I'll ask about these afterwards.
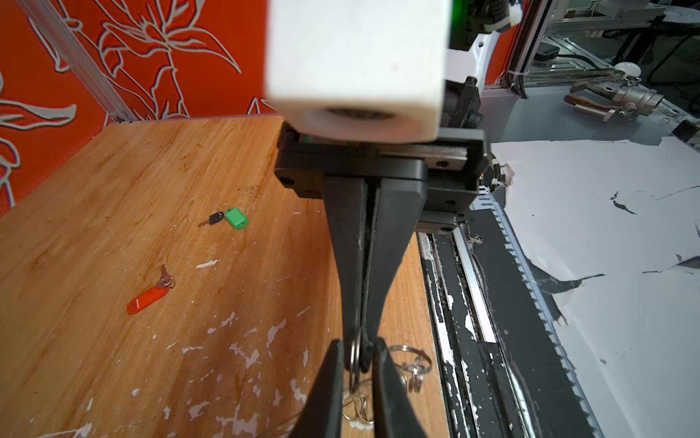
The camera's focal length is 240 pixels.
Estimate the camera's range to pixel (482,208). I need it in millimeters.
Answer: 374mm
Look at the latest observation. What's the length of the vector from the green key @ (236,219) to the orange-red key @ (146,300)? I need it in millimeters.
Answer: 143mm
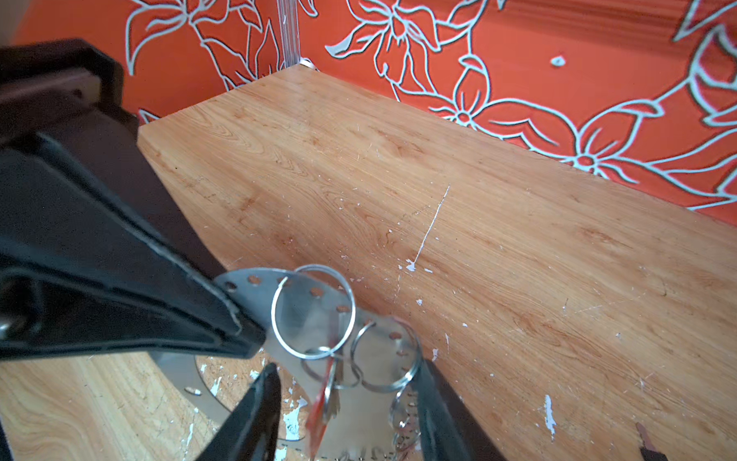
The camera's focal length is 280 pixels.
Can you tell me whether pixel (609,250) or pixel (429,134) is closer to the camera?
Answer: Pixel (609,250)
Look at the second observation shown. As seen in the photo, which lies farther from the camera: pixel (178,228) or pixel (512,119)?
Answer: Pixel (512,119)
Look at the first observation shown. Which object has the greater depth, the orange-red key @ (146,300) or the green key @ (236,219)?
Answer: The green key
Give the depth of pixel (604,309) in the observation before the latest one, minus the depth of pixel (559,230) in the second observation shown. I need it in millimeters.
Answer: -137mm
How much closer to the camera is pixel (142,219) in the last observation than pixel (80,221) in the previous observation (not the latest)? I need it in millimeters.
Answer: 341mm
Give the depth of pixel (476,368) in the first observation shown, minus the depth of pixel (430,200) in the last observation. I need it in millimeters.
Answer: -183mm
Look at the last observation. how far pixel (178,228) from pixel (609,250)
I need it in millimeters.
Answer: 497mm
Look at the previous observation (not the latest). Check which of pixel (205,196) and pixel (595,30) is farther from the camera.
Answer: Pixel (595,30)
